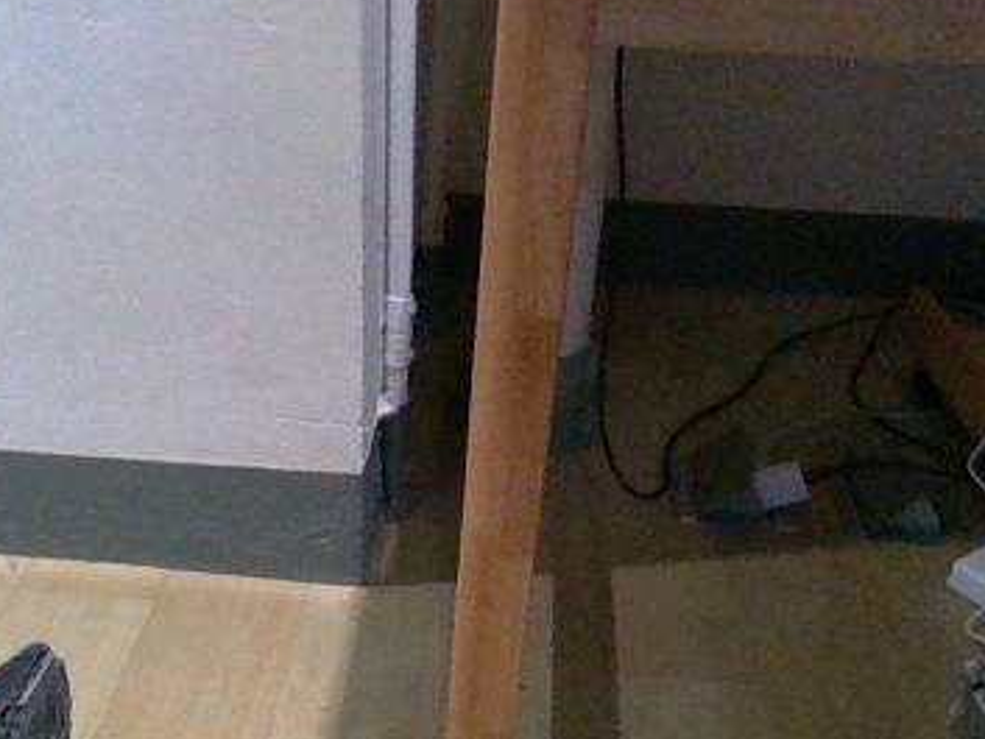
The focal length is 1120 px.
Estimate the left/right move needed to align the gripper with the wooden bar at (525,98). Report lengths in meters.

0.036 m right

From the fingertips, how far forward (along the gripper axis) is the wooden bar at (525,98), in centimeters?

35.9 cm

